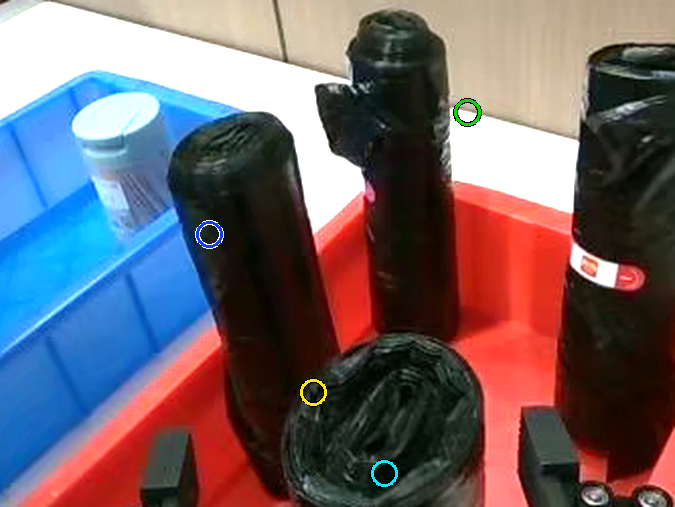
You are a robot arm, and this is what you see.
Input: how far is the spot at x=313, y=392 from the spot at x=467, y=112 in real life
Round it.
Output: I get 0.41 meters.
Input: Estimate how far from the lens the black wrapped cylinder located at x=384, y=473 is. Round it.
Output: I'd estimate 0.16 meters.
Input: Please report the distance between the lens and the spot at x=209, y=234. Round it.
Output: Maybe 0.25 meters.
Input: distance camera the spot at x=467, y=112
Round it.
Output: About 0.55 meters from the camera.
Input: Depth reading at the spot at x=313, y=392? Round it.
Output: It's roughly 0.17 meters from the lens.
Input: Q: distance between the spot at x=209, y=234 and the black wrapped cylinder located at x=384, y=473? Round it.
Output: Just about 0.11 meters.
